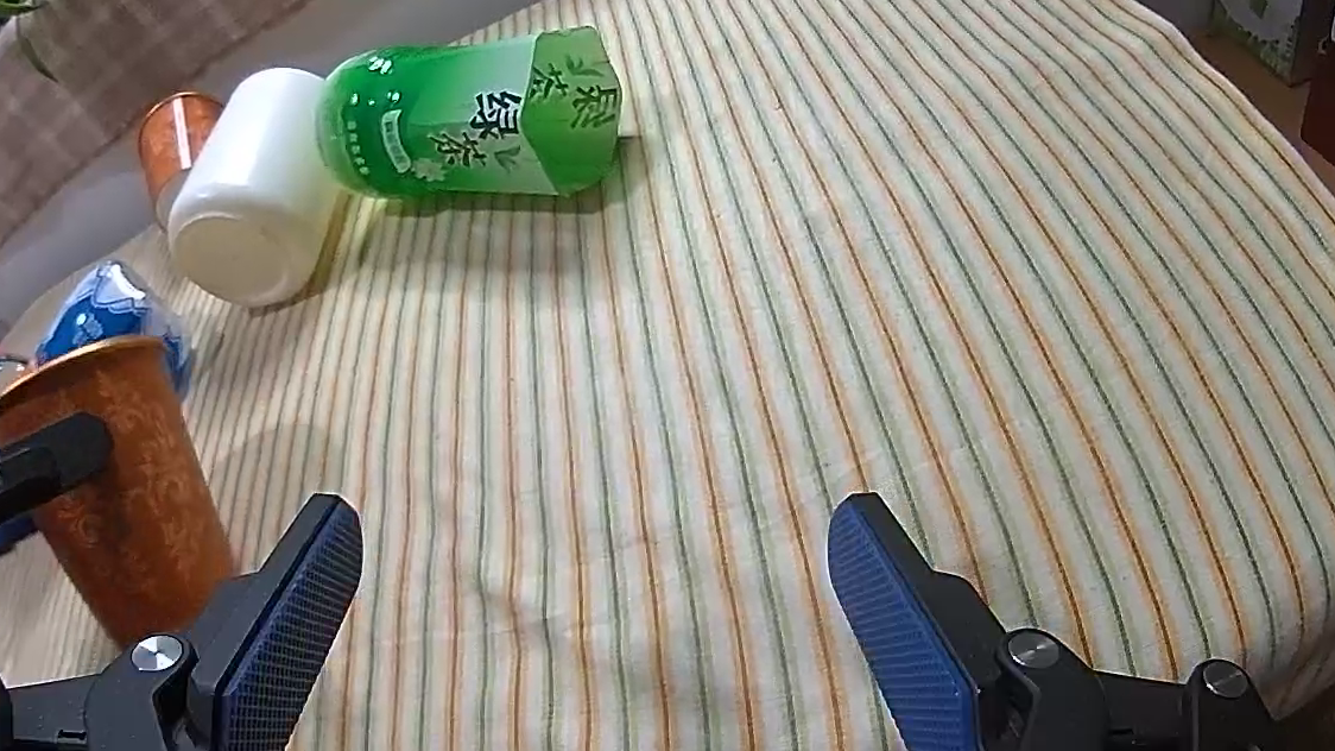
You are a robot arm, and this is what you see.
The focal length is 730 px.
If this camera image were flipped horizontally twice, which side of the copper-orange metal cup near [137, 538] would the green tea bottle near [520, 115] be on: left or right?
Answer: right
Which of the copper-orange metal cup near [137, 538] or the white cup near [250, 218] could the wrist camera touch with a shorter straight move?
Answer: the copper-orange metal cup
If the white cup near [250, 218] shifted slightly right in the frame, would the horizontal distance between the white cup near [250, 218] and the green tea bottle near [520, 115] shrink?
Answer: yes
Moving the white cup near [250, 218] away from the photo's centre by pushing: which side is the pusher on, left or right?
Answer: right
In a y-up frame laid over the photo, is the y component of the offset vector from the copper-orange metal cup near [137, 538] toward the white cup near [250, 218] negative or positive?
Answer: positive
